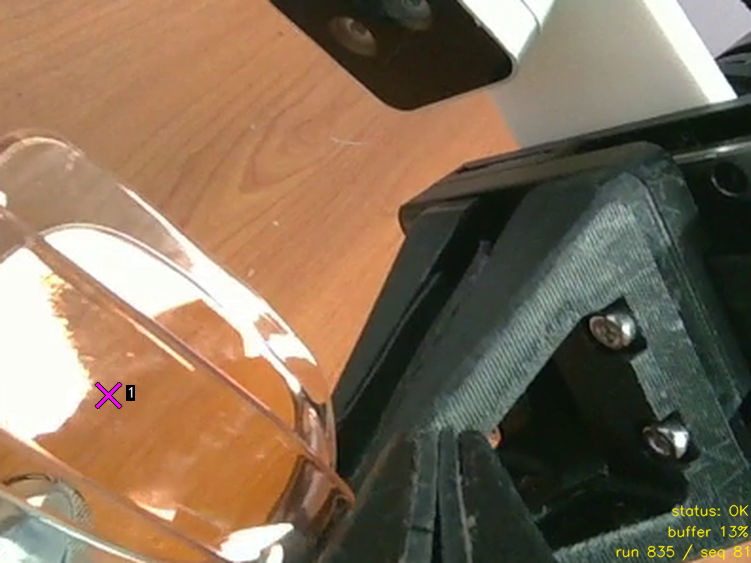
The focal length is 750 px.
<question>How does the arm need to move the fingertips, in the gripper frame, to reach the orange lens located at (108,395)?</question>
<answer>Estimate: 3.7 cm left, 1.7 cm up and 0.5 cm back.</answer>
